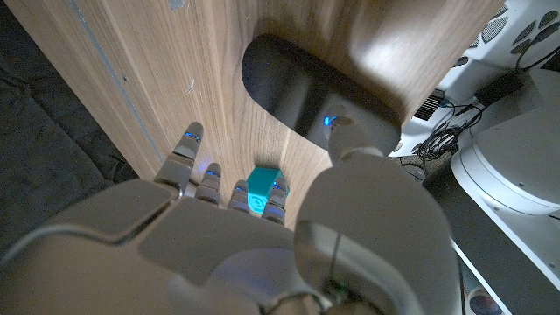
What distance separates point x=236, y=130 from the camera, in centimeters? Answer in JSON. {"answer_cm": 30.8}
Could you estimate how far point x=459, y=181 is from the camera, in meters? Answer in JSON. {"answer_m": 0.377}
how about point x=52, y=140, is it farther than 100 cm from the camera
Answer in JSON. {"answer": false}
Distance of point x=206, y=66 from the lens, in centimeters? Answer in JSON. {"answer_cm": 24.9}
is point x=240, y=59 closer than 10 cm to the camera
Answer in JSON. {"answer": false}
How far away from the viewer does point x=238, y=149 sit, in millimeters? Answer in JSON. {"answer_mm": 341}
